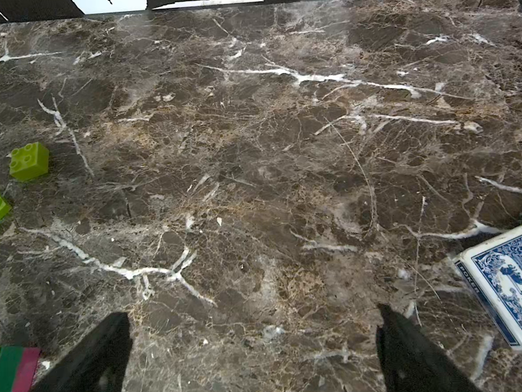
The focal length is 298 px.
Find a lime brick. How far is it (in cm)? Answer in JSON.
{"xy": [29, 160], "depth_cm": 33.7}
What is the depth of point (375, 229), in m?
0.273
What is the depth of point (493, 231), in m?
0.259
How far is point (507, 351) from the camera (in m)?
0.218
